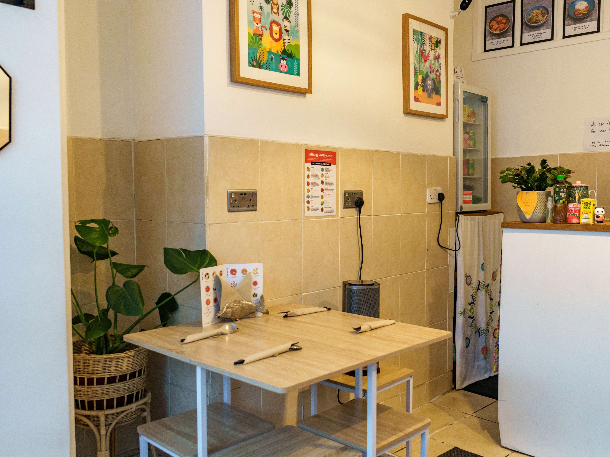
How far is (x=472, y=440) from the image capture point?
2769 mm

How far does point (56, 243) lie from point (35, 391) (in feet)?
1.56

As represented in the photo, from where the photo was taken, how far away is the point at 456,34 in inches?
160

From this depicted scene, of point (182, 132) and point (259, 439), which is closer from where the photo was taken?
point (259, 439)

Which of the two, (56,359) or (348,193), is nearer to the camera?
(56,359)

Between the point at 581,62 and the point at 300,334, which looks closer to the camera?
the point at 300,334

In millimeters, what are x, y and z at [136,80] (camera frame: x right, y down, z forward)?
(-752, -665, 2553)

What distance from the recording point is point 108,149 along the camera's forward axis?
8.20 feet

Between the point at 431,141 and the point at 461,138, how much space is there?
1.08 feet

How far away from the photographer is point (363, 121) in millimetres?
2817

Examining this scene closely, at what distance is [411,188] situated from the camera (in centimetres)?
312

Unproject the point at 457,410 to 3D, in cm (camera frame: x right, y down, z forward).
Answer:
(90, 107, 318)

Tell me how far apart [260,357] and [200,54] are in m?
1.22

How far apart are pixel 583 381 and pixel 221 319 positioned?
5.32 ft

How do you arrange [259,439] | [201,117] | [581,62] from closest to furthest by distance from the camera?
[259,439] → [201,117] → [581,62]

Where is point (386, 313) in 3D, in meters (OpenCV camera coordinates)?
(0.45, 0.47, 3.00)

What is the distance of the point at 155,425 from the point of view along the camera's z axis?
196 cm

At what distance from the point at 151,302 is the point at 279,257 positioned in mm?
611

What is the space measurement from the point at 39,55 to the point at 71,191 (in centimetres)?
73

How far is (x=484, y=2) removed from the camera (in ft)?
12.7

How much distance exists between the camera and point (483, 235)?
3577 millimetres

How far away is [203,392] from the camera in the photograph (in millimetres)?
1698

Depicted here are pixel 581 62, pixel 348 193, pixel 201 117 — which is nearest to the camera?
pixel 201 117
